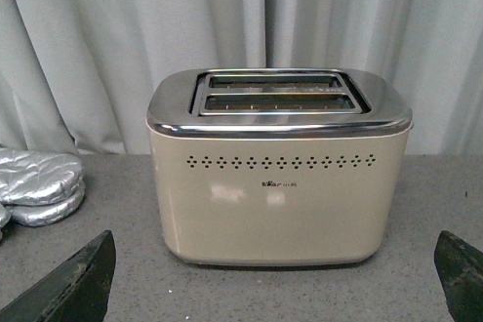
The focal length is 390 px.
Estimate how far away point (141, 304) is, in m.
0.393
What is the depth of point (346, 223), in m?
0.384
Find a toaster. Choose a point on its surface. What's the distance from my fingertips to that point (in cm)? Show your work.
Where the fingertips would meet: at (266, 241), depth ≈ 10.0 cm
Toaster: at (279, 173), depth ≈ 34.9 cm
Ahead = object depth - fingertip depth = 34.9 - 10.0 = 24.9 cm
Right of the fingertips ≈ 3.1 cm
Down from the fingertips ≈ -0.5 cm
Distance = √(ahead² + right² + down²) = √(24.9² + 3.1² + (-0.5)²) = 25.1 cm
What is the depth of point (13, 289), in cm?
41.4
